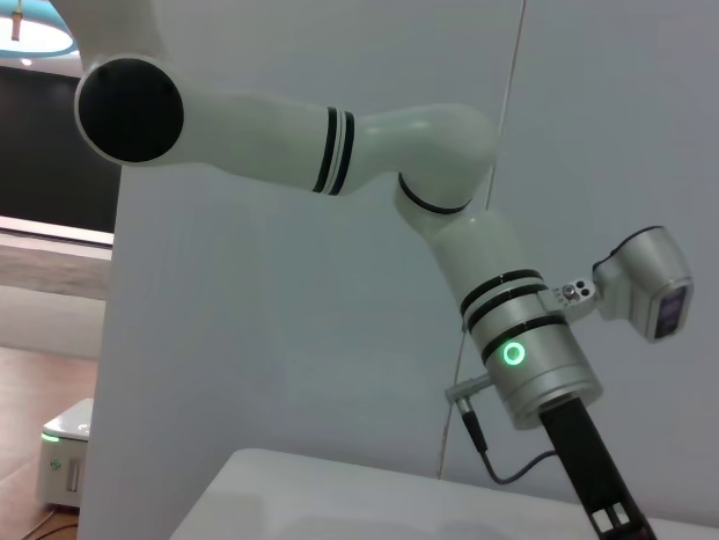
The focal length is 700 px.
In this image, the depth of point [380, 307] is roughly 26.9 in.
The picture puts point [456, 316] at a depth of 26.9 in.
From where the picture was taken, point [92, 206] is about 163.4 in away.
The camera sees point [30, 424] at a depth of 87.7 in.
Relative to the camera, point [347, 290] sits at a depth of 26.8 in.
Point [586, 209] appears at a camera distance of 26.3 in.
